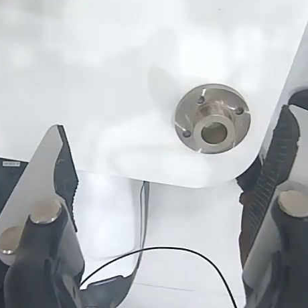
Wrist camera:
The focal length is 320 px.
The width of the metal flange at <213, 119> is 5.7 cm.
